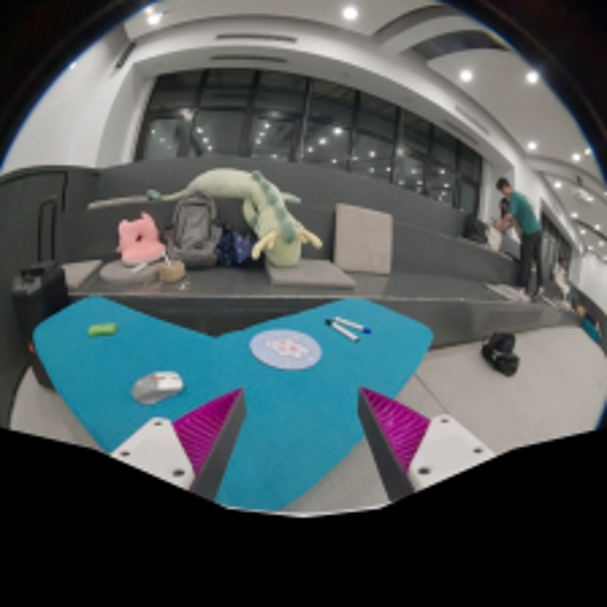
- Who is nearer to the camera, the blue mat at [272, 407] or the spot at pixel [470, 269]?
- the blue mat at [272, 407]
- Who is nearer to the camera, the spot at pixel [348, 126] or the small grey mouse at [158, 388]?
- the small grey mouse at [158, 388]
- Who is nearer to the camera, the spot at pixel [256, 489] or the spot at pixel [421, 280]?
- the spot at pixel [256, 489]
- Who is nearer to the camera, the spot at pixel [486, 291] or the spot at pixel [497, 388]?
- the spot at pixel [497, 388]
